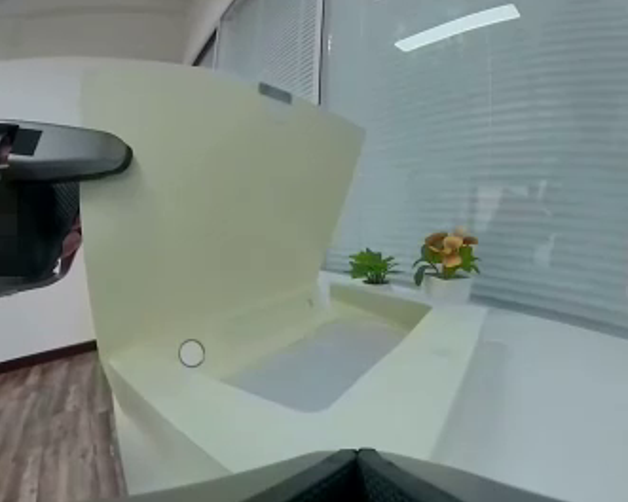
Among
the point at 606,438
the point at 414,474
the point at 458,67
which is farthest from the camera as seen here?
the point at 458,67

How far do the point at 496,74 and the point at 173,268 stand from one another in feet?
2.128

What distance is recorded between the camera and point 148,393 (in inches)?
5.95

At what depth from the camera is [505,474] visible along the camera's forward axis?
125 mm

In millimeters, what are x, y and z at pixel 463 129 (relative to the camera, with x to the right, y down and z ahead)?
(303, -267, 544)

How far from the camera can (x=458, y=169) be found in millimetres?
562

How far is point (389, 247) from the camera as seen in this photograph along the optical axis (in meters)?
0.721

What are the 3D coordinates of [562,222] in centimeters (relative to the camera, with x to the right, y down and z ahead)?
(42.9, -6.9, 39.6)

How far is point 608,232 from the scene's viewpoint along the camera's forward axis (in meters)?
0.332

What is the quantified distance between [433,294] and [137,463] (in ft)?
1.428

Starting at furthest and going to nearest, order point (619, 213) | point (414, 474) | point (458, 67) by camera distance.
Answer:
point (458, 67) → point (619, 213) → point (414, 474)

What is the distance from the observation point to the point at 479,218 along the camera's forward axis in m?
0.527

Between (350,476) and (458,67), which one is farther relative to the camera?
(458,67)

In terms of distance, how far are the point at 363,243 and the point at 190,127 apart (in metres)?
0.628

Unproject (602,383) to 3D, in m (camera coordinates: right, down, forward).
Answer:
(0.308, 0.131, 0.192)

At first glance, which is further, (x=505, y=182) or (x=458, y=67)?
(x=458, y=67)

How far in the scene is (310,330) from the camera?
14.93 inches

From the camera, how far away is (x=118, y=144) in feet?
0.561

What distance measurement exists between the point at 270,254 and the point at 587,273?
512 mm

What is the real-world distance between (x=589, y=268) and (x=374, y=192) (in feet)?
1.730

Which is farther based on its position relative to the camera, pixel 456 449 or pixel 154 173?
pixel 154 173

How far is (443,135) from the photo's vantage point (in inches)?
23.01
